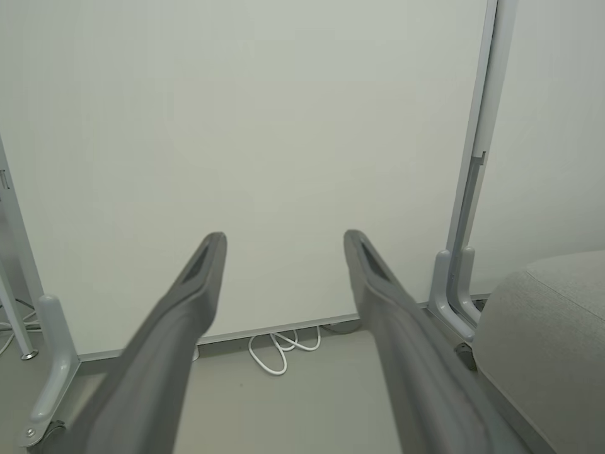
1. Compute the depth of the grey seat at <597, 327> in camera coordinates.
0.425m.
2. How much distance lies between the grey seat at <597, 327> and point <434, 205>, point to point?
0.412m.
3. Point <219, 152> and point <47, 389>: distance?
0.599m.
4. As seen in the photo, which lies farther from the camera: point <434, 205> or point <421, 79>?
Point <434, 205>.
